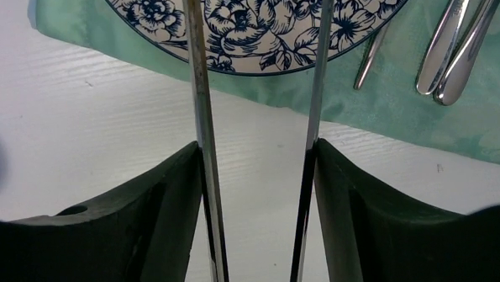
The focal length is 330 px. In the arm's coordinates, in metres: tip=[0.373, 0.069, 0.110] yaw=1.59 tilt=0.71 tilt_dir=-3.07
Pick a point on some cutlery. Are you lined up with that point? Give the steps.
Cutlery: at (452, 83)
Going straight down, the gripper lands at: (268, 111)
Gap right in the image ≈ 0.121 m
Gap up in the image ≈ 0.020 m
Image right, in the arm's axes = (cos(yaw), sin(yaw)) = (cos(1.59), sin(1.59)) = (-0.019, 1.000)
Image up, in the arm's axes = (-sin(yaw), cos(yaw)) = (-1.000, -0.019)
Move = gap right × image right + gap up × image up = 0.121 × (-0.019, 1.000) + 0.020 × (-1.000, -0.019) = (-0.022, 0.121) m
Target = tip + move = (0.373, 0.069) + (-0.022, 0.121) = (0.351, 0.190) m
Distance to move = √((-0.022)² + 0.121²) = 0.123 m
Lined up (within 0.02 m)? 0.123 ≥ 0.02, so no
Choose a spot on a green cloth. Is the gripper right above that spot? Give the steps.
Green cloth: at (490, 125)
Going straight down, the gripper lands at: (268, 111)
Gap right in the image ≈ 0.152 m
Gap up in the image ≈ -0.010 m
Image right, in the arm's axes = (cos(yaw), sin(yaw)) = (cos(1.59), sin(1.59)) = (-0.019, 1.000)
Image up, in the arm's axes = (-sin(yaw), cos(yaw)) = (-1.000, -0.019)
Move = gap right × image right + gap up × image up = 0.152 × (-0.019, 1.000) + (-0.010) × (-1.000, -0.019) = (0.007, 0.152) m
Target = tip + move = (0.373, 0.069) + (0.007, 0.152) = (0.380, 0.221) m
Distance to move = √(0.007² + 0.152²) = 0.152 m
Lined up (within 0.02 m)? 0.152 ≥ 0.02, so no
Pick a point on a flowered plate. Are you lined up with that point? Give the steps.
Flowered plate: at (262, 12)
Going straight down, the gripper lands at: (268, 111)
Gap right in the image ≈ -0.002 m
Gap up in the image ≈ 0.065 m
Image right, in the arm's axes = (cos(yaw), sin(yaw)) = (cos(1.59), sin(1.59)) = (-0.019, 1.000)
Image up, in the arm's axes = (-sin(yaw), cos(yaw)) = (-1.000, -0.019)
Move = gap right × image right + gap up × image up = -0.002 × (-0.019, 1.000) + 0.065 × (-1.000, -0.019) = (-0.065, -0.003) m
Target = tip + move = (0.373, 0.069) + (-0.065, -0.003) = (0.308, 0.066) m
Distance to move = √((-0.065)² + (-0.003)²) = 0.065 m
Lined up (within 0.02 m)? 0.065 ≥ 0.02, so no
